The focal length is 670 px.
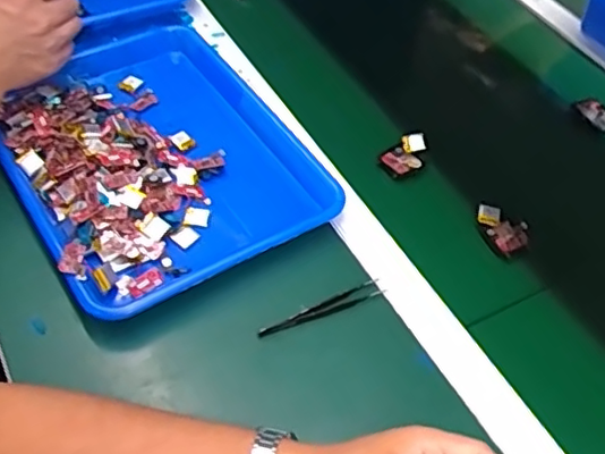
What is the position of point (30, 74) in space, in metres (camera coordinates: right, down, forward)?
(-0.243, -0.136, 0.608)

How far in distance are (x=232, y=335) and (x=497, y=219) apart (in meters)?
0.269

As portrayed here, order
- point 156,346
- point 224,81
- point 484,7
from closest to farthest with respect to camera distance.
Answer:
point 156,346
point 224,81
point 484,7

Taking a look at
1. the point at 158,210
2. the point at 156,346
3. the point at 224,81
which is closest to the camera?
the point at 156,346

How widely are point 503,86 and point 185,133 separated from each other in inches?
29.22

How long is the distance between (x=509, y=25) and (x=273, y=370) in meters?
0.899

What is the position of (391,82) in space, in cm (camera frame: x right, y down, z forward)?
(26.6, -43.1, 202.0)

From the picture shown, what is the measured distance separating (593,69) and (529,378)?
462 mm

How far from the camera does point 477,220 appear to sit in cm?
62.5

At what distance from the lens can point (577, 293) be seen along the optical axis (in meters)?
1.282

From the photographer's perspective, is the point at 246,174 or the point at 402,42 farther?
the point at 402,42

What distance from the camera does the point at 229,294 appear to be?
1.793ft

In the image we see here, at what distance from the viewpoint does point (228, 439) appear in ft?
1.383

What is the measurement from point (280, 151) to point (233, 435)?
30.4 cm

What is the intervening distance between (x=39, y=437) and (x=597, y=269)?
3.685 ft

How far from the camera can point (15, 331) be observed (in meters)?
0.523

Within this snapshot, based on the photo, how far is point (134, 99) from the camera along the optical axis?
69.9 cm

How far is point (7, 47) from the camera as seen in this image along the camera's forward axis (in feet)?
1.928

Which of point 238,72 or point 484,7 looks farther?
point 484,7

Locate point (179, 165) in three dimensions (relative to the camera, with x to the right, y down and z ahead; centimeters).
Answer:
(-11.6, -5.8, 64.1)

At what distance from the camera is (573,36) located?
0.852m

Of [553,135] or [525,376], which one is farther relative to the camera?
[553,135]

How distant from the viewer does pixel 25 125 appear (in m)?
0.636
